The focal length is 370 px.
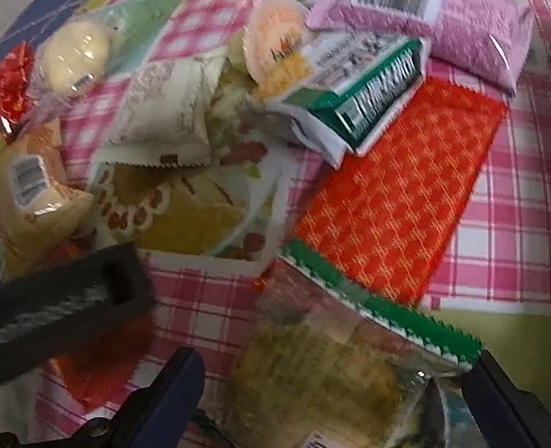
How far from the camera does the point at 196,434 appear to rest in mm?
126

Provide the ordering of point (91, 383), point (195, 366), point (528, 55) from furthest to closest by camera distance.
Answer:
1. point (528, 55)
2. point (91, 383)
3. point (195, 366)

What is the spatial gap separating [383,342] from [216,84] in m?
0.160

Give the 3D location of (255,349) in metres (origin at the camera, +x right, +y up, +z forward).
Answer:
(-0.006, -0.036, 0.103)

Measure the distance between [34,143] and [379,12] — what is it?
20.0 centimetres

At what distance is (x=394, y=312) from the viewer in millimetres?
100

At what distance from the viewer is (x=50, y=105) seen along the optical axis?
0.233 m

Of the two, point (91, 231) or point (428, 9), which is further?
point (91, 231)

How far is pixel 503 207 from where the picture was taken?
0.415 feet

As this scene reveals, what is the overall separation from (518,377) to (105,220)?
0.654 ft

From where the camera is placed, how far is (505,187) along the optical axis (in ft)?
0.424

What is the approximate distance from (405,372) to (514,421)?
0.033 m

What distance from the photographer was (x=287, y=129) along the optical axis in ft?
0.463

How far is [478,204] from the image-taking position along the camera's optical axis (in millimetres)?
130

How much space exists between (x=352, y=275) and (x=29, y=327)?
98 mm

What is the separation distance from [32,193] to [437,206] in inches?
7.30

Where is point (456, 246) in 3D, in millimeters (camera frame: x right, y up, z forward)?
(67, -8, 127)

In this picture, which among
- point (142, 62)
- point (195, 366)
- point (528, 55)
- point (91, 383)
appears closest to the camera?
point (195, 366)

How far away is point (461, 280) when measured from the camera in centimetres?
12.1

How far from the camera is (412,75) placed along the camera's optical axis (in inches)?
5.25

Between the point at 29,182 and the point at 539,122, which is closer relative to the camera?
the point at 539,122

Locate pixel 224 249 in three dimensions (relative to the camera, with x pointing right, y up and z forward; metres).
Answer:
(-0.021, -0.010, 0.154)

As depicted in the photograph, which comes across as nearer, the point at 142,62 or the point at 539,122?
the point at 539,122
